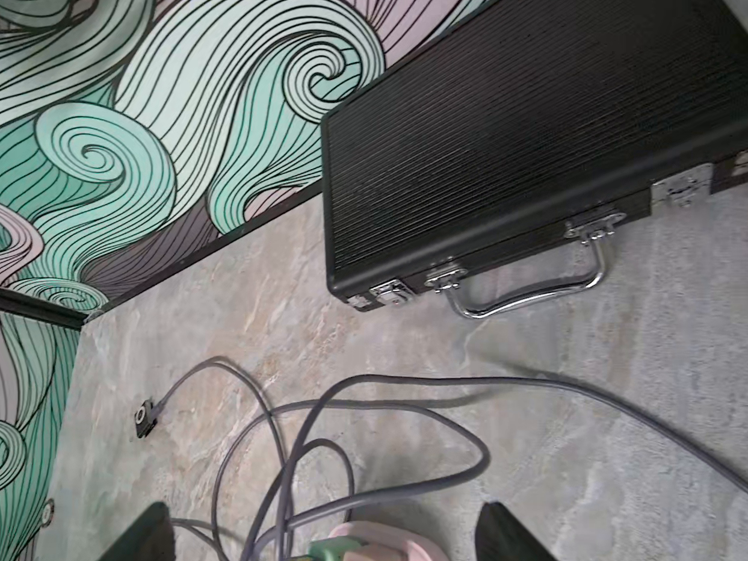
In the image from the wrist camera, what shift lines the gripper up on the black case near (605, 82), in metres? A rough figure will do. 0.19 to the right / 0.09 up
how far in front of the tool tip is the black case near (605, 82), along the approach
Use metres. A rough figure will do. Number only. 0.24
